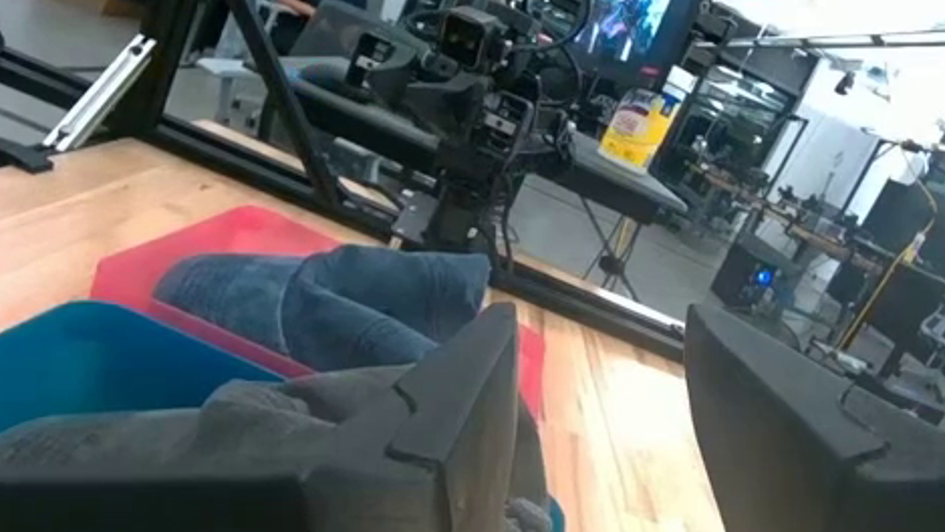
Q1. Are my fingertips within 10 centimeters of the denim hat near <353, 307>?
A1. No

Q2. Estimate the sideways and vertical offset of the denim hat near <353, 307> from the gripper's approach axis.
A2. Left 12.6 centimeters / down 13.0 centimeters

